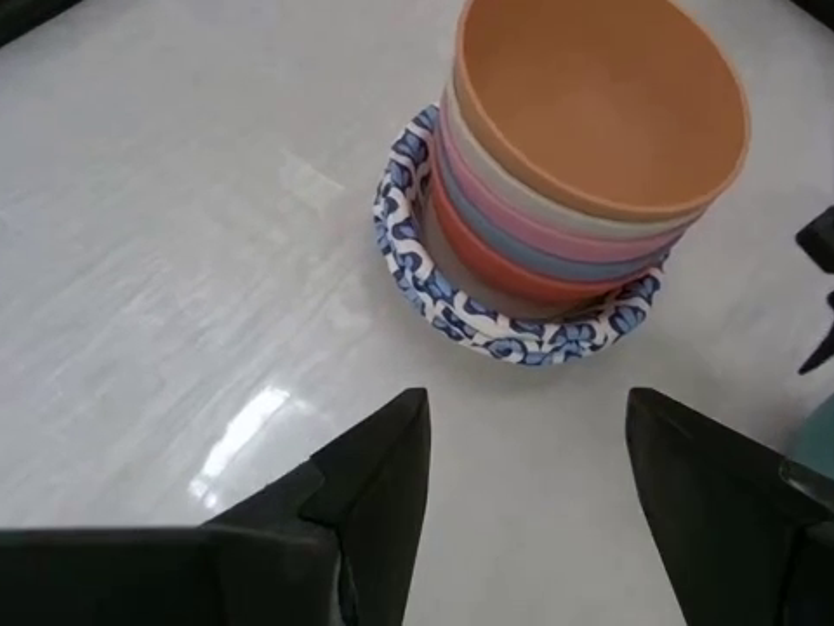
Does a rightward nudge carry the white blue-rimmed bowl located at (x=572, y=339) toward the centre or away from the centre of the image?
away from the centre

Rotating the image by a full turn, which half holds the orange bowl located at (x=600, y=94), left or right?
right

